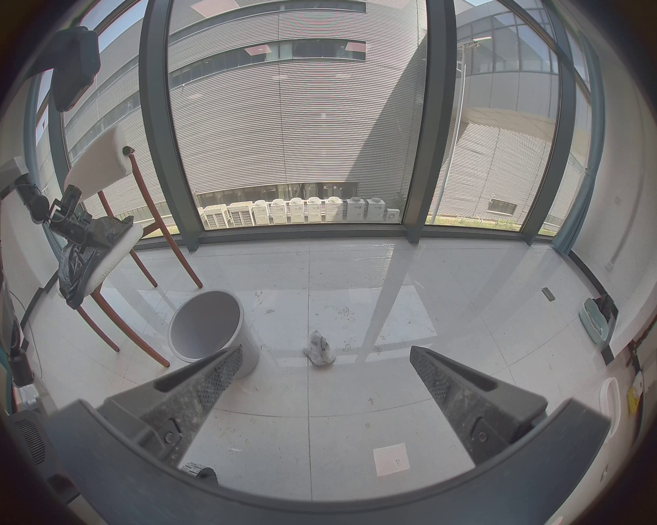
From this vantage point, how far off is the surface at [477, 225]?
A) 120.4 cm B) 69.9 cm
A
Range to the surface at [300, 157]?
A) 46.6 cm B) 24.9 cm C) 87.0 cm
C
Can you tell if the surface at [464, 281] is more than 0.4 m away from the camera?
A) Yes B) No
A
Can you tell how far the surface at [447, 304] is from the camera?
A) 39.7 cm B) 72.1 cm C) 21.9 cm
B
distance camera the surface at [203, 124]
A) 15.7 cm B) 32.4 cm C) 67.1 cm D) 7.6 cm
C
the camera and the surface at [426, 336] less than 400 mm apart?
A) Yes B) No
B
